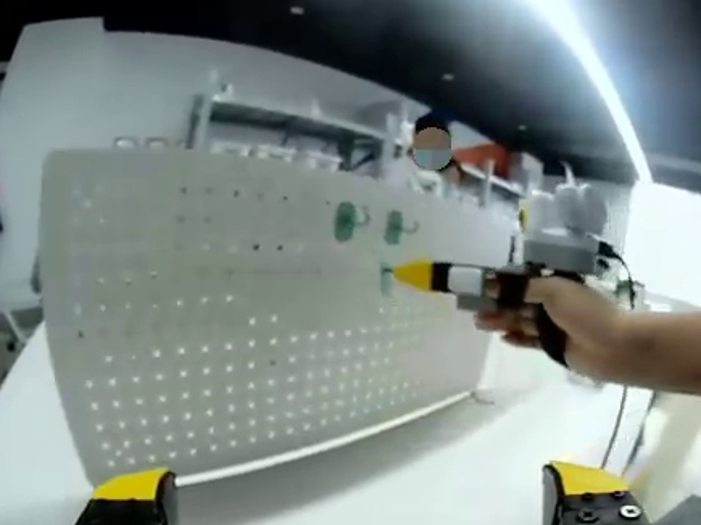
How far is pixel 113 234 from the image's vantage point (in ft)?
0.821

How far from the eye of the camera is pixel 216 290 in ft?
1.044

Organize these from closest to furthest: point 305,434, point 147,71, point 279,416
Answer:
point 279,416 < point 305,434 < point 147,71

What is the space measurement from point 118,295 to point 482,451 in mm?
537

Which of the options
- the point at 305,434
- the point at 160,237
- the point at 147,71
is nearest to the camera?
the point at 160,237

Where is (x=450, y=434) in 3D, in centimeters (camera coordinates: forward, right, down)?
(50.0, 16.7, 28.1)

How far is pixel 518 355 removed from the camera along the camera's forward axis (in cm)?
92.0

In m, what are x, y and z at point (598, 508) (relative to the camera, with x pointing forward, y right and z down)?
(0.056, 0.068, 0.063)

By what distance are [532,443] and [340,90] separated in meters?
3.342

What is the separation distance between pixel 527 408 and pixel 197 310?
2.136 ft

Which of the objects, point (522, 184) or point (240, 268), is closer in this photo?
point (240, 268)

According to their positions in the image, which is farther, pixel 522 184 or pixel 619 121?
pixel 522 184

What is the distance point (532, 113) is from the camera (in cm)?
336.9

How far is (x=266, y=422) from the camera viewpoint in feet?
1.229

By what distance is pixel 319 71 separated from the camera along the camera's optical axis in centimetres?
294.2

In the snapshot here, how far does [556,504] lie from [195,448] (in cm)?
37.9

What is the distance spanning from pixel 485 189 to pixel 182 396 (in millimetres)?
3928

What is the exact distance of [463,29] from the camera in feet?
7.256

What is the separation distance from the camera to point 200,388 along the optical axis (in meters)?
0.320

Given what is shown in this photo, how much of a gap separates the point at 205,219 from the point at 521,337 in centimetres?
31.8

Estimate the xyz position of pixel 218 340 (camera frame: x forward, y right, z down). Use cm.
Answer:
(32.6, -13.6, 7.7)

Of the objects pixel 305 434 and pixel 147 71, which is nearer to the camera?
pixel 305 434

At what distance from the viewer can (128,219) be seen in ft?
0.841
